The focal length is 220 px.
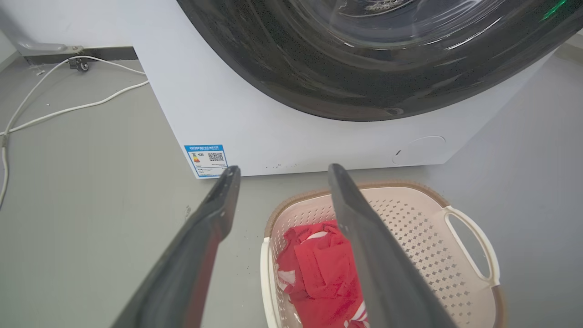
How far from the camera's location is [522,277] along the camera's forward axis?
43.5 centimetres

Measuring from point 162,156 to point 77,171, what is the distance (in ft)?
0.697

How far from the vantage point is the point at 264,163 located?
1.602 feet

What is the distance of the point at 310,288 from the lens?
33.9 cm

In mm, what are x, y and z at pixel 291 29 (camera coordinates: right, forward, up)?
(1, 261, 151)

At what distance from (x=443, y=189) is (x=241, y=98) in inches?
21.18

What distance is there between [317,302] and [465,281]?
224 millimetres

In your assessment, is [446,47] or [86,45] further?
[86,45]

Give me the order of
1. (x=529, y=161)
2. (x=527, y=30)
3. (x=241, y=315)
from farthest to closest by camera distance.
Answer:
1. (x=529, y=161)
2. (x=241, y=315)
3. (x=527, y=30)

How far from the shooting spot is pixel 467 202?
0.540 m

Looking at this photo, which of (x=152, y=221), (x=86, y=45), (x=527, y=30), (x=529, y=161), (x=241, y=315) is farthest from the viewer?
(x=86, y=45)

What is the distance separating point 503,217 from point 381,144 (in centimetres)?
37.0

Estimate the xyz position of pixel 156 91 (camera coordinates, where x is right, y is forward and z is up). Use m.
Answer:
(-0.192, 0.315, 0.094)

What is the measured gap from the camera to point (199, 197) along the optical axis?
1.693ft

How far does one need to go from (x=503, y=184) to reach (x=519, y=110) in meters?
0.404

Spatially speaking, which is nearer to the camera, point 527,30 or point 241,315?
point 527,30

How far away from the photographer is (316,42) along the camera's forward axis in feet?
0.919

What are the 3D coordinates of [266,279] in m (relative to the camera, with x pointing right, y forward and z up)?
(-0.031, 0.274, -0.152)

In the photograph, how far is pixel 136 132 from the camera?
2.080 feet

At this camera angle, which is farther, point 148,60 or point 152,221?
point 152,221

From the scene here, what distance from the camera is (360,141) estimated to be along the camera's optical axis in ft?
1.517

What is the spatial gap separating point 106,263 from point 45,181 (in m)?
0.306

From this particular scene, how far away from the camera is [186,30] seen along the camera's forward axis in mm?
254
